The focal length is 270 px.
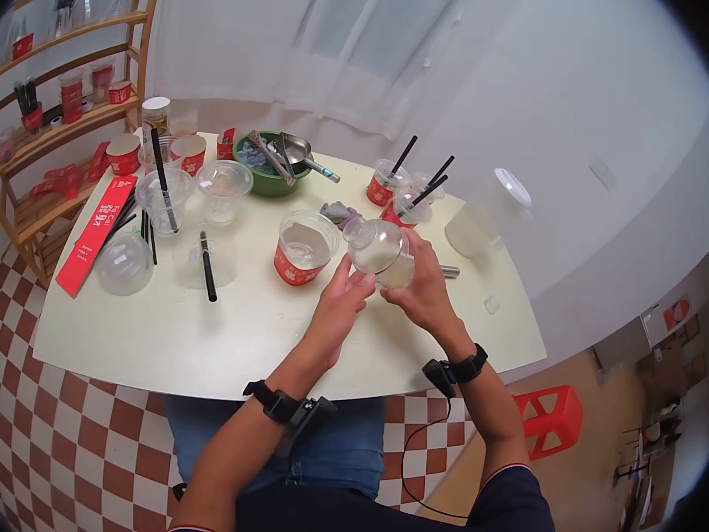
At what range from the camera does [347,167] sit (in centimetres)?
70.2

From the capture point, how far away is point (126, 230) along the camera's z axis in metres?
0.34

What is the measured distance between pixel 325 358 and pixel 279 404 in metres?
0.08

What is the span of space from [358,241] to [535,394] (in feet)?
5.79

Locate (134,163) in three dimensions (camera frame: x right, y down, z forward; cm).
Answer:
(-45.0, -21.5, 39.7)

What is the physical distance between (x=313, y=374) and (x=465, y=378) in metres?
0.23

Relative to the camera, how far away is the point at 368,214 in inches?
24.16

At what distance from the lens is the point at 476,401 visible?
1.177 feet

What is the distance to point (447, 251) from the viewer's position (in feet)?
2.41

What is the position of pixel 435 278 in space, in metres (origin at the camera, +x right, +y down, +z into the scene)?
(0.118, 0.018, 0.385)

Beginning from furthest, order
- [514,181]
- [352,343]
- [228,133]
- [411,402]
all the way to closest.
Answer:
[411,402], [514,181], [228,133], [352,343]

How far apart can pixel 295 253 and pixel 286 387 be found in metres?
0.24

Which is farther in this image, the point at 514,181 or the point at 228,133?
the point at 514,181

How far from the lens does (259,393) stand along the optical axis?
28.3 centimetres

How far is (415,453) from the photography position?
1084mm

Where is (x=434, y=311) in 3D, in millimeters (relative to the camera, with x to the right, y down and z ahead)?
(117, 65, 384)

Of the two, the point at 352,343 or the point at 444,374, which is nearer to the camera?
the point at 444,374

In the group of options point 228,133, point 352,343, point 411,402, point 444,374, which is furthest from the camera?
point 411,402

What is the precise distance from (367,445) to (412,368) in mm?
247

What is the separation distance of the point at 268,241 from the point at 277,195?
0.13 metres

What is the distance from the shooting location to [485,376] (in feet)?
1.19

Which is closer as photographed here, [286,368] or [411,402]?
[286,368]

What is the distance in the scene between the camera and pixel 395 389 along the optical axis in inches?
16.60
